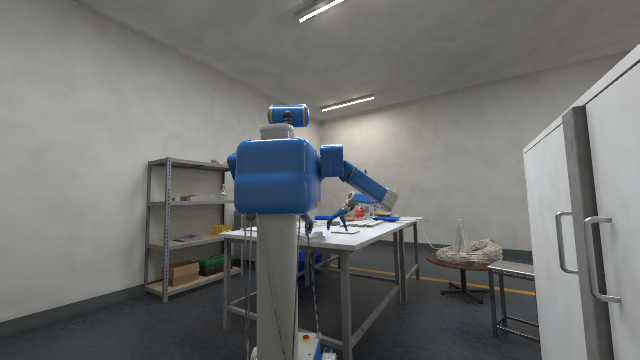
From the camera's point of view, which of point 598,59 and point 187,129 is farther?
point 598,59

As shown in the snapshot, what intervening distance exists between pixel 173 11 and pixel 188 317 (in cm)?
301.8

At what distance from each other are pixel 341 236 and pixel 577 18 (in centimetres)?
373.9

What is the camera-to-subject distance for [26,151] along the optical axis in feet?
6.707

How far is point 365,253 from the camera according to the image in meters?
4.439

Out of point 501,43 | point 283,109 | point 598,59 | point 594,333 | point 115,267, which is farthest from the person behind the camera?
point 598,59

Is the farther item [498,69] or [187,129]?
[498,69]

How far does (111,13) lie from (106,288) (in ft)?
9.293

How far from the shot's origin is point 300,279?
119.05 inches

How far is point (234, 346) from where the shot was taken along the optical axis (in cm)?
169.4

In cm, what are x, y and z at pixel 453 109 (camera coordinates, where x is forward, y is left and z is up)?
(452.8, -250.4, 132.2)

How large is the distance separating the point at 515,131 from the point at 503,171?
685mm

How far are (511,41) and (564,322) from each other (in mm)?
3654

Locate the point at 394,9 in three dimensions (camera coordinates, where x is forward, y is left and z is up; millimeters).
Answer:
(2558, -789, 1806)

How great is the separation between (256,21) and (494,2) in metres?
2.518

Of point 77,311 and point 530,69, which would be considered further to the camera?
point 530,69

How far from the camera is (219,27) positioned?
2.762 metres

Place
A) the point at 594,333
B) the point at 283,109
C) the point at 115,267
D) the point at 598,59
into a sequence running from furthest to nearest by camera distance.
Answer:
the point at 598,59, the point at 115,267, the point at 283,109, the point at 594,333

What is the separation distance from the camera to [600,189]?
1.731ft

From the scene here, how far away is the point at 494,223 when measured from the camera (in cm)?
410.3

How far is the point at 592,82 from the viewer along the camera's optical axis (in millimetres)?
3571

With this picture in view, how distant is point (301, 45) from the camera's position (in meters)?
3.119

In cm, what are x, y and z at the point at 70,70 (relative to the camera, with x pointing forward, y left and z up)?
(230.4, 238.1, 104.5)
